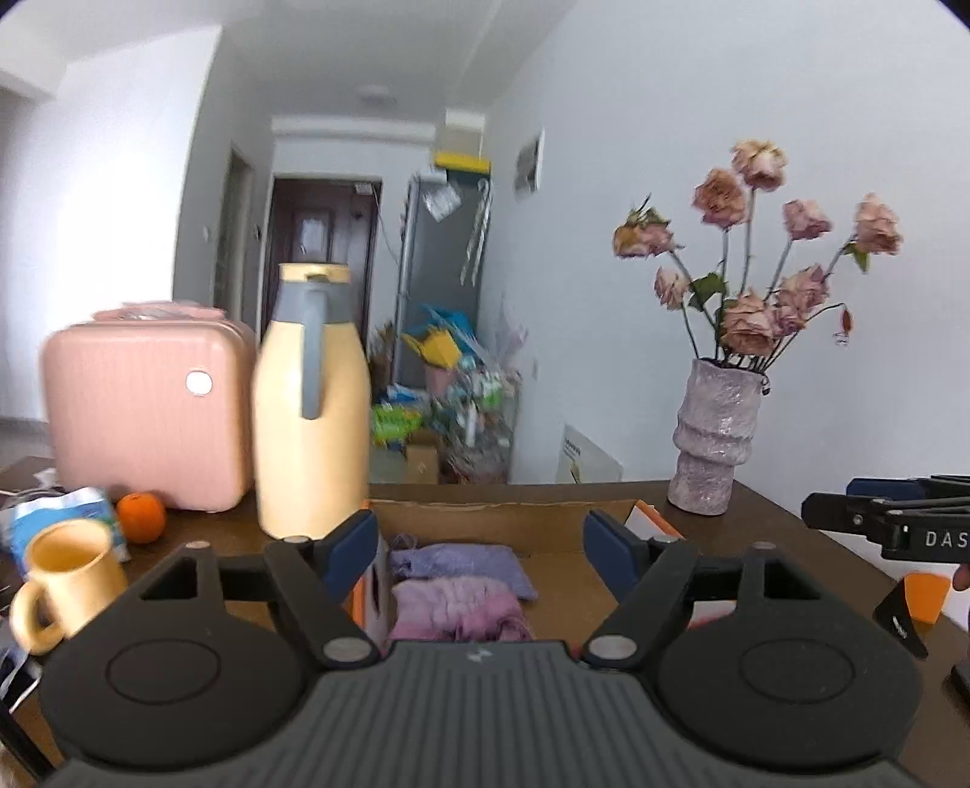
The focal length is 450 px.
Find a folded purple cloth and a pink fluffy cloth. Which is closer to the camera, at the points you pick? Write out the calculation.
Folded purple cloth: pixel (461, 558), depth ≈ 42.2 cm
Pink fluffy cloth: pixel (458, 610), depth ≈ 34.8 cm
Depths: 34.8 < 42.2
Closer to the camera: pink fluffy cloth
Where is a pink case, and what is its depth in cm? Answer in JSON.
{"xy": [146, 413], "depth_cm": 41.6}
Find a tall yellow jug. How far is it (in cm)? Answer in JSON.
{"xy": [310, 407], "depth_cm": 41.5}
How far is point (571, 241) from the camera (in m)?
1.667
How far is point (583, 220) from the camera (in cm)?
157.2
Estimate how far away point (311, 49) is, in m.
2.164
